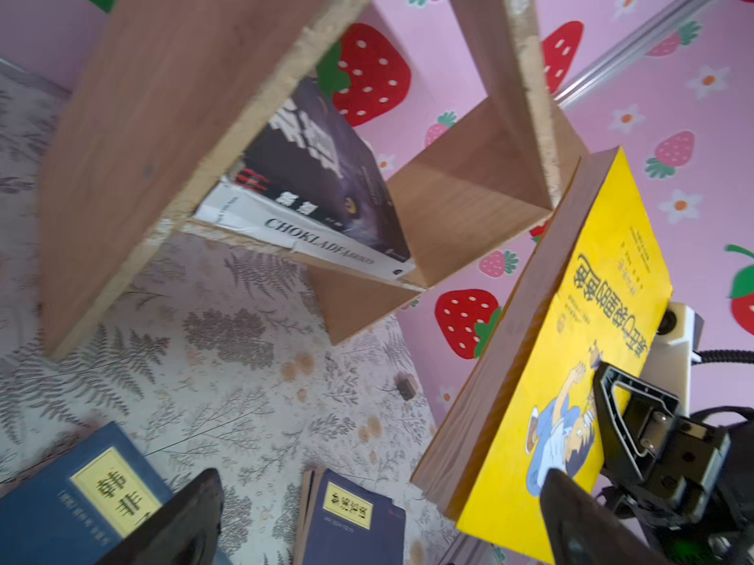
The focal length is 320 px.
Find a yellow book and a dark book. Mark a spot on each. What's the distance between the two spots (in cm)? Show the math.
Yellow book: pixel (612, 298), depth ≈ 21.0 cm
Dark book: pixel (54, 525), depth ≈ 23.9 cm
Difference across the image ≈ 42.1 cm
Depth difference = 23.9 - 21.0 = 2.9 cm
Total distance = √(difference across the image² + depth difference²) = √(42.1² + 2.9²) = 42.2 cm
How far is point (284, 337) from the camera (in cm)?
52.4
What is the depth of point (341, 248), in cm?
30.3
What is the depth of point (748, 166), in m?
0.587
